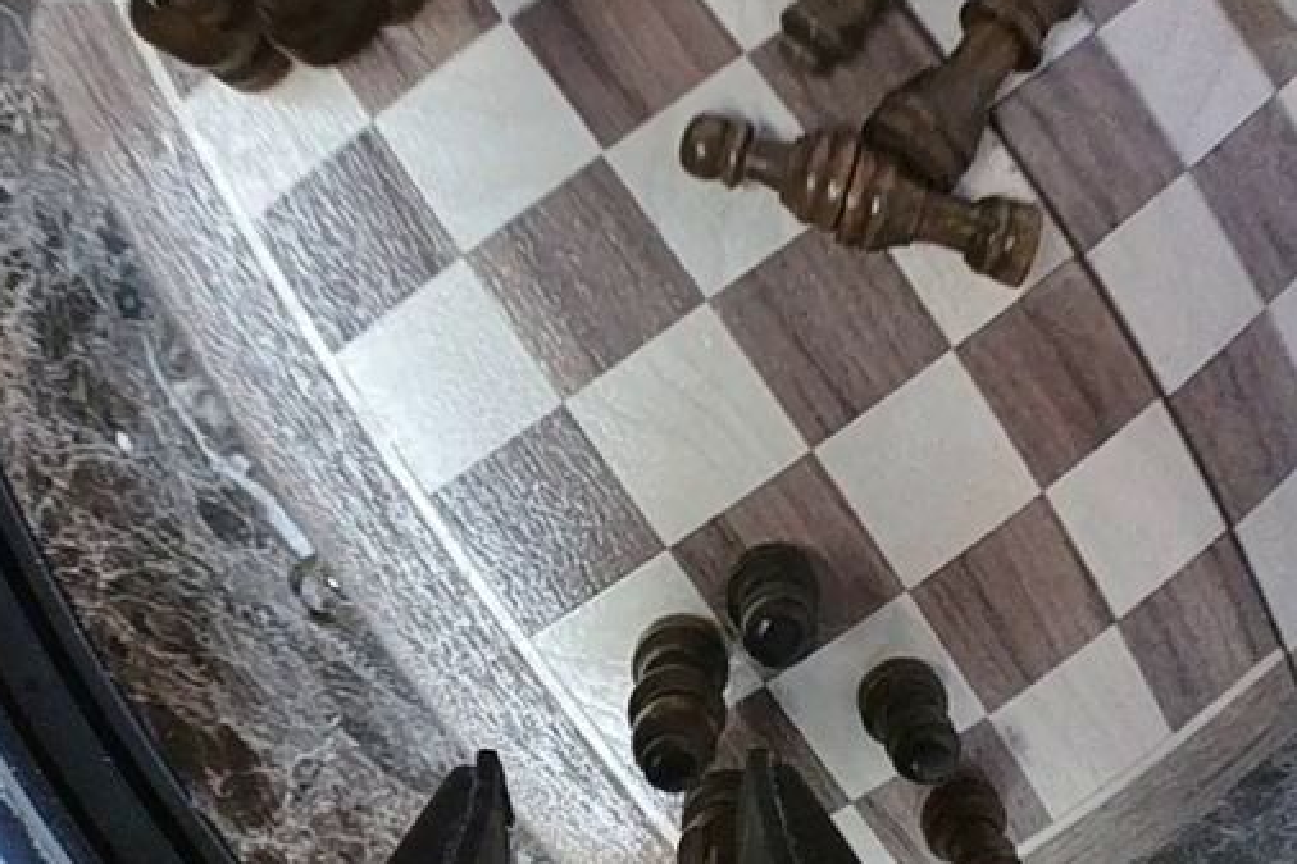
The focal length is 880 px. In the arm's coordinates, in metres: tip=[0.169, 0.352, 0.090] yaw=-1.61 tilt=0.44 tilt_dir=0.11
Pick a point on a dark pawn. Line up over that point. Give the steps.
Dark pawn: at (903, 701)
Where the gripper would land: (632, 742)
Error right in the picture ≈ 0.043 m
Error up in the picture ≈ -0.004 m
Picture right, in the arm's axes = (cos(yaw), sin(yaw)) = (cos(-1.61), sin(-1.61)) = (-0.039, -0.999)
Picture up, in the arm's axes = (-sin(yaw), cos(yaw)) = (0.999, -0.039)
Move = error right · picture right + error up · picture up = 0.043 · (-0.039, -0.999) + (-0.004) · (0.999, -0.039) = (-0.006, -0.043) m
Target = tip + move = (0.169, 0.352) + (-0.006, -0.043) = (0.163, 0.309) m
Length of the move = √((-0.006)² + (-0.043)²) = 0.043 m
Already lined up (within 0.02 m)? 0.043 ≥ 0.02, so no
